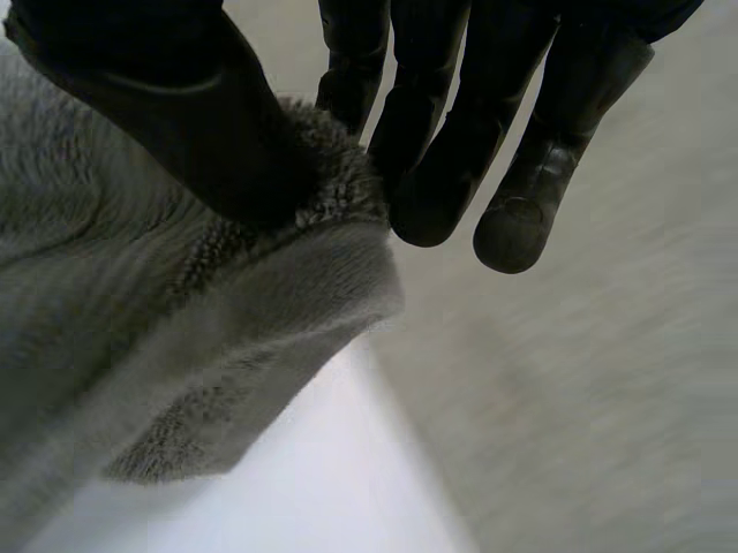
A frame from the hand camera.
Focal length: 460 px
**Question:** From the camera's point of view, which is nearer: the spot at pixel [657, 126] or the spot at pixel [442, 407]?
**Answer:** spot at pixel [657, 126]

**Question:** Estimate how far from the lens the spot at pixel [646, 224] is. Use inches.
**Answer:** 18.0

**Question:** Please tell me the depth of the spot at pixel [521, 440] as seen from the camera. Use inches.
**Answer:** 20.6

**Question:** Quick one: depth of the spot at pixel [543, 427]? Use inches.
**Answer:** 20.2

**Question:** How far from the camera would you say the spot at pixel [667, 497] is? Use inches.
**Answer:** 18.4

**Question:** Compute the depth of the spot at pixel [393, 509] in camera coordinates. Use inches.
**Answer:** 20.2

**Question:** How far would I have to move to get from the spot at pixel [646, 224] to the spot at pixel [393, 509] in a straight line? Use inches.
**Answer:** 16.1

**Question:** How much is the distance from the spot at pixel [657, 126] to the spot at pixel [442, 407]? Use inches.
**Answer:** 15.2

